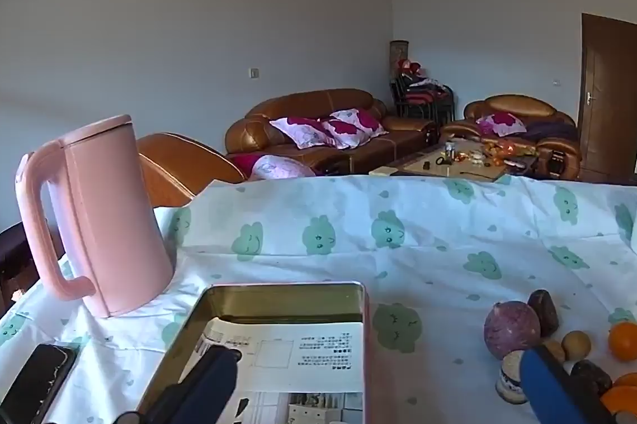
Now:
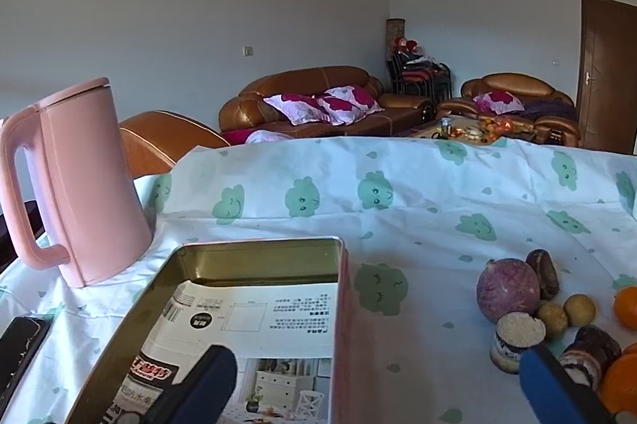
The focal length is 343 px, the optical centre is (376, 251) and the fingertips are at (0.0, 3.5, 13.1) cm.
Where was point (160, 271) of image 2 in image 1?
[192, 311]
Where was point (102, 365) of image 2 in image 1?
[143, 399]
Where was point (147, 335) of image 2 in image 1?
[182, 370]
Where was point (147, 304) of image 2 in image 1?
[180, 342]
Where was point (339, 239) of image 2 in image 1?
[361, 284]
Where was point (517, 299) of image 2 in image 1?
[519, 339]
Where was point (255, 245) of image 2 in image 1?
[281, 287]
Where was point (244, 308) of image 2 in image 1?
[271, 345]
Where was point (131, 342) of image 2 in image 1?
[167, 377]
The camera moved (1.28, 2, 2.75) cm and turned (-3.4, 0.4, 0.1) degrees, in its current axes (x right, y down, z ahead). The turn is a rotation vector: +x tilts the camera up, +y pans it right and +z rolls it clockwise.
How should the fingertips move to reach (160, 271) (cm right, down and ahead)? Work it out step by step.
Match in image 1: (192, 311)
Lens distortion: too large to triangulate
Estimated depth ≈ 23.0 cm
Right of the camera ≈ -17.0 cm
Down from the camera ≈ 1.6 cm
From the fingertips = (right, down, depth) - fingertips = (-17.0, 1.6, 23.0) - (0.0, 3.5, 13.1) = (-17.0, -1.9, 9.9) cm
Would closing now pinch that exact spot? no
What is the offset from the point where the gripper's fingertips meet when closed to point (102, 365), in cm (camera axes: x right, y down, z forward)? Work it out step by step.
Match in image 1: (143, 399)
Lens distortion: too large to triangulate
Estimated depth ≈ 14.9 cm
Right of the camera ≈ -16.6 cm
Down from the camera ≈ 6.9 cm
From the fingertips = (right, down, depth) - fingertips = (-16.6, 6.9, 14.9) - (0.0, 3.5, 13.1) = (-16.6, 3.4, 1.8) cm
Would closing now pinch that exact spot? no
